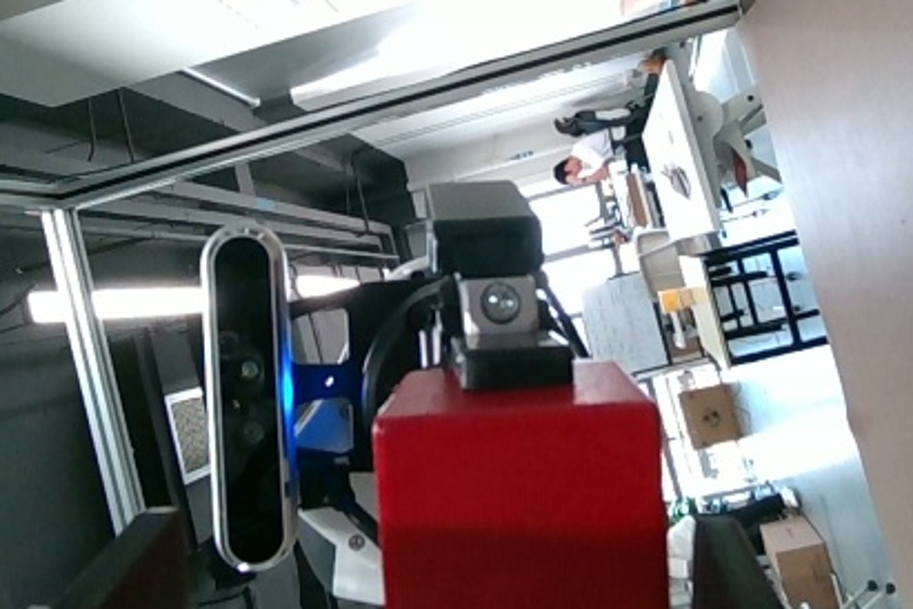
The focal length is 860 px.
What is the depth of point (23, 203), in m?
1.37
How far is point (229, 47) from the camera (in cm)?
346.9
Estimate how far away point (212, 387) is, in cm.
27.6
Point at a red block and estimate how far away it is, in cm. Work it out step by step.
Location: (520, 496)
Edge pixels: (383, 537), (665, 522)
Apparent size = √((665 − 383)² + (537 − 522)²) = 282 px
Real size ≈ 3.9 cm
Depth = focal length × real size ÷ apparent size = 860 × 3.9 ÷ 282 = 11.9 cm
